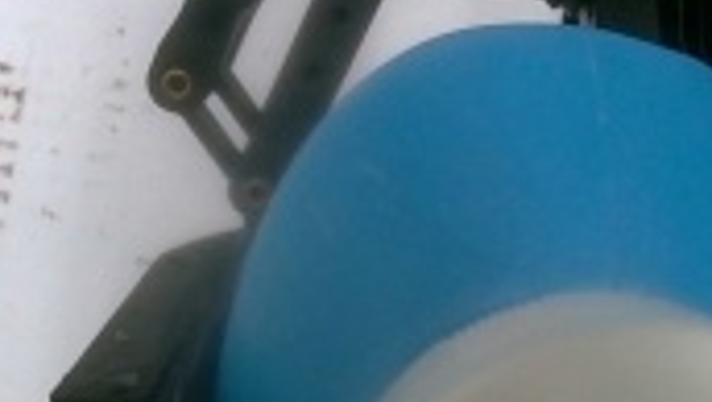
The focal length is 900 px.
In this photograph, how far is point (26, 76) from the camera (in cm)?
39.5

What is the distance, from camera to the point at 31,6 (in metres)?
0.40

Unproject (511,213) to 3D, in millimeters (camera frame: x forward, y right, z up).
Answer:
(73, 13, -1)

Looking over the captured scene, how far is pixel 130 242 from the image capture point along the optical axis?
0.40 meters

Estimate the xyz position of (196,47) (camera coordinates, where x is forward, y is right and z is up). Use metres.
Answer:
(0.146, -0.025, 0.024)

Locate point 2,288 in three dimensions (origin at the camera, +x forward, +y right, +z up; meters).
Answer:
(0.394, -0.151, -0.038)

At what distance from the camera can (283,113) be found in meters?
0.15

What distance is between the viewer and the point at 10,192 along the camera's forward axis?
39.4 cm

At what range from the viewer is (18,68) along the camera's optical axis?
395mm

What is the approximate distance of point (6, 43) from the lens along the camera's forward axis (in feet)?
1.29

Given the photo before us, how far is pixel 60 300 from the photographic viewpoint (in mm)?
394

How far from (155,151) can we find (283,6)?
8.4cm

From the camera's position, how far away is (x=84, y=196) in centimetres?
39.5
